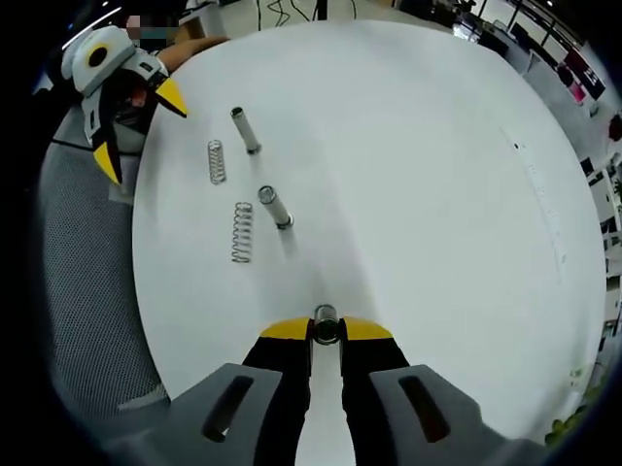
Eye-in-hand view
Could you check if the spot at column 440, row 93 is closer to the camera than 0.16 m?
No
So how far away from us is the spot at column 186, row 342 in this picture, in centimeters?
14.5 cm.
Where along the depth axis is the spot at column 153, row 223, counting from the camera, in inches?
It's 7.0 in away.
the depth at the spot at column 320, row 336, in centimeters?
10.9 cm from the camera.
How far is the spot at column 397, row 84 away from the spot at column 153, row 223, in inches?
~14.5 in
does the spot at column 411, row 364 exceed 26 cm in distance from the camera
No
